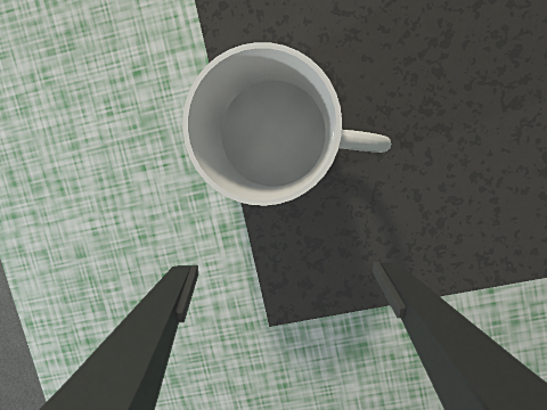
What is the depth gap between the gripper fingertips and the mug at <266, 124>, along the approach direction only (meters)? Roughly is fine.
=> 0.19 meters
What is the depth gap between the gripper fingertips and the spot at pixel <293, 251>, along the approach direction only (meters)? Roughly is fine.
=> 0.17 meters
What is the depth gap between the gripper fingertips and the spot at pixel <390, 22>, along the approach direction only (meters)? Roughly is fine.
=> 0.20 meters
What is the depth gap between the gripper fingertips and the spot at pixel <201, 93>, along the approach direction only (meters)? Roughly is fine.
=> 0.12 meters
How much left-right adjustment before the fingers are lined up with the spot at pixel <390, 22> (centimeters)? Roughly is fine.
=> right: 9 centimeters
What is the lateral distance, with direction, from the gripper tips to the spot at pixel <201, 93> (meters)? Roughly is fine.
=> left: 0.04 meters
